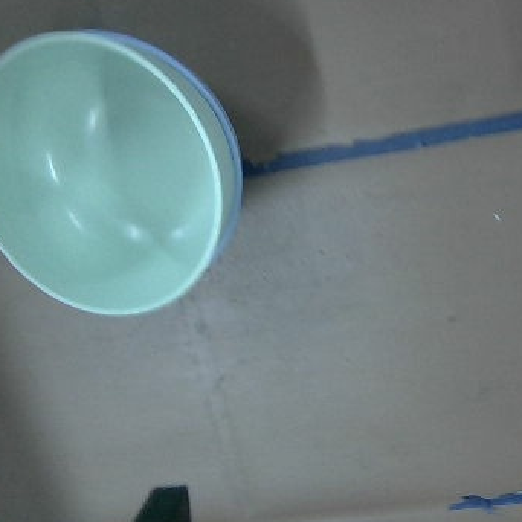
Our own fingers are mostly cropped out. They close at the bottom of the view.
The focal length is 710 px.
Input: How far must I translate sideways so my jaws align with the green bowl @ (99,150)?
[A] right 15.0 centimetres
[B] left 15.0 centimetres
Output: [B] left 15.0 centimetres
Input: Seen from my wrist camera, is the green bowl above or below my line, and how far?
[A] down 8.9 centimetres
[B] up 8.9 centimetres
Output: [B] up 8.9 centimetres
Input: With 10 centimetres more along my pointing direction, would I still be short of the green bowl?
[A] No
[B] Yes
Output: [B] Yes
